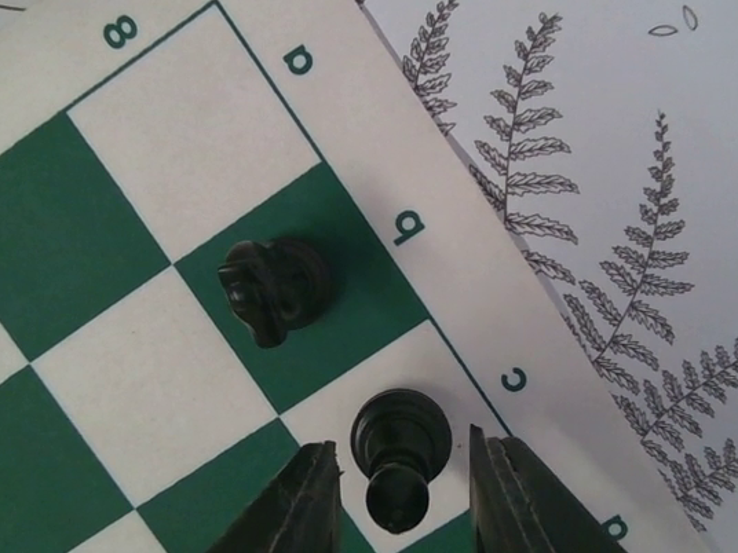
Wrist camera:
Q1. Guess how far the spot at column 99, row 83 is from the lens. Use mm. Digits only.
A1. 118

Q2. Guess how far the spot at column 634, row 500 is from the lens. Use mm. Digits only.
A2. 117

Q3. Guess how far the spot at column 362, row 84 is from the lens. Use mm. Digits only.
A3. 113

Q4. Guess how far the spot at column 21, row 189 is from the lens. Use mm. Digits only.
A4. 122

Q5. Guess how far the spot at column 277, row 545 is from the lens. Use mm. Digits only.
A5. 63

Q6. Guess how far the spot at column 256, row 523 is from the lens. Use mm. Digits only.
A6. 68

